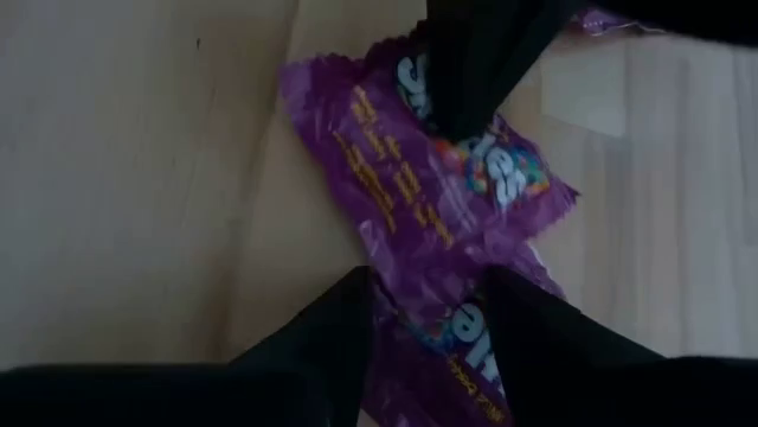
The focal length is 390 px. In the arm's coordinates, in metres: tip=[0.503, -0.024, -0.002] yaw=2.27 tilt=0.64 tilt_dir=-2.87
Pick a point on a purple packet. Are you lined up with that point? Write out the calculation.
Purple packet: pixel (438, 229)
Where the gripper would land, going straight down: (419, 281)
Offset right in the picture ≈ 0.002 m
Offset up in the picture ≈ 0.014 m
Picture right, in the arm's axes = (cos(yaw), sin(yaw)) = (cos(2.27), sin(2.27)) = (-0.644, 0.765)
Picture up, in the arm's axes = (-sin(yaw), cos(yaw)) = (-0.765, -0.644)
Move = offset right × picture right + offset up × picture up = 0.002 × (-0.644, 0.765) + 0.014 × (-0.765, -0.644) = (-0.012, -0.007) m
New position = tip + move = (0.503, -0.024) + (-0.012, -0.007) = (0.491, -0.031) m
Distance to move = √((-0.012)² + (-0.007)²) = 0.014 m
Lined up (within 0.02 m)? 0.014 < 0.02, so yes
